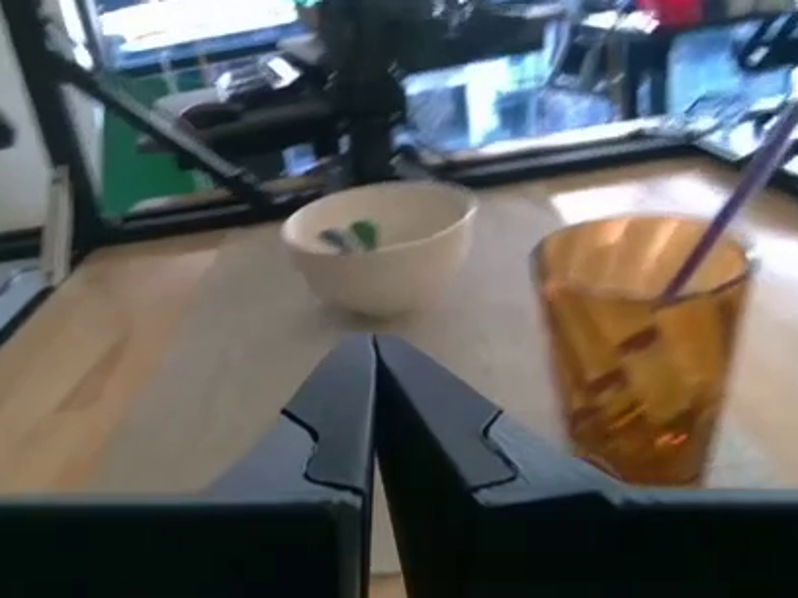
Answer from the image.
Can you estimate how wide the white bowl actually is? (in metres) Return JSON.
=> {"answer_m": 0.129}
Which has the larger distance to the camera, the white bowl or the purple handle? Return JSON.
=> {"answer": "white bowl"}
